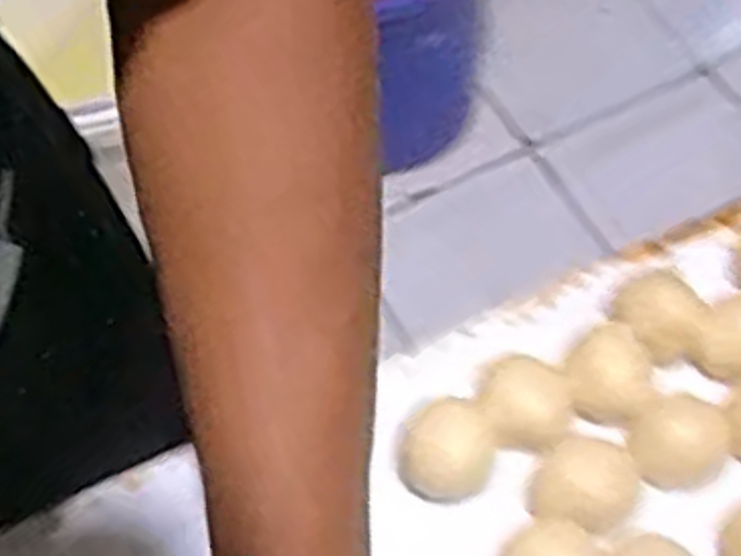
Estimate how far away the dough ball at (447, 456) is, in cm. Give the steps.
Edge pixels: (447, 397), (447, 503)
Actual size: about 4.8 cm
Size in pixels = 503 - 397 = 106 px
Focal length: about 1160 px
Depth = focal length * actual size / size in pixels = 1160 * 4.8 / 106 = 52.5 cm
